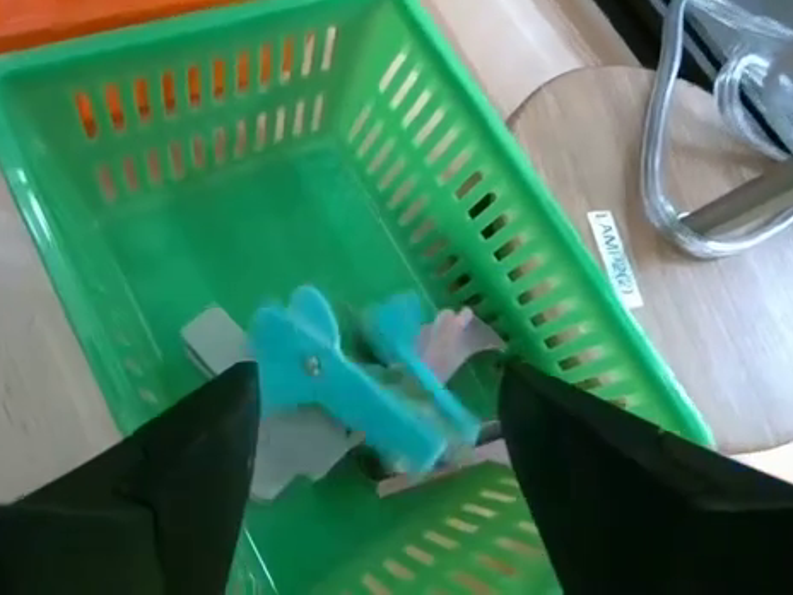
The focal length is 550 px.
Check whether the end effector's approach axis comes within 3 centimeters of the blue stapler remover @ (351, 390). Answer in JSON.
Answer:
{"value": true}
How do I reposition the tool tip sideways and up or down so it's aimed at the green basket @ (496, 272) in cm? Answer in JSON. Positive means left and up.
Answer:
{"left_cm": -3.5, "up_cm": 0.4}
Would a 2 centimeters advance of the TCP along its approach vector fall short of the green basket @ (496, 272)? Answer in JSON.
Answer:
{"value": true}
